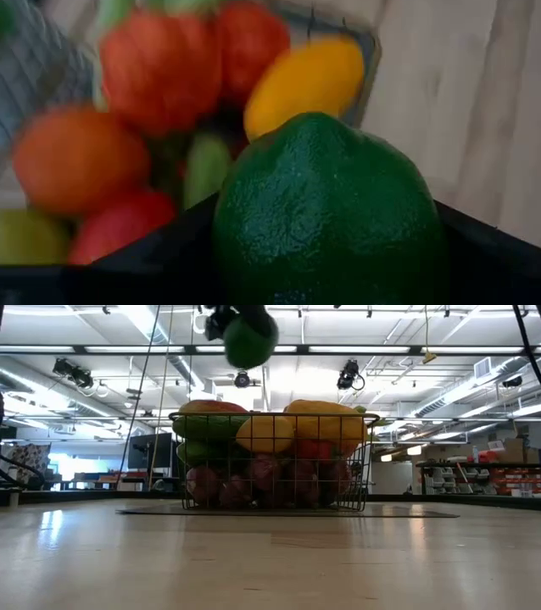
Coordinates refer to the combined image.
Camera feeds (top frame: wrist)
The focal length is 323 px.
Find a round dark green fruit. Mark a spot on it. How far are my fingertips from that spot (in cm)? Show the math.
Where the fingertips would meet: at (322, 208), depth ~ 11.0 cm
Round dark green fruit: at (325, 222), depth ~ 6.9 cm
Forward = object depth - fingertip depth = 6.9 - 11.0 = -4.1 cm
Right of the fingertips ~ -0.3 cm
Down from the fingertips ~ -0.4 cm
Straight-line distance = sqrt(forward**2 + right**2 + down**2) = sqrt((-4.1)**2 + (-0.3)**2 + (-0.4)**2) = 4.1 cm
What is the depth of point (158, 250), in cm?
6.5
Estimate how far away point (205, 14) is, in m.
0.234
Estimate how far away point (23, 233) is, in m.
0.172
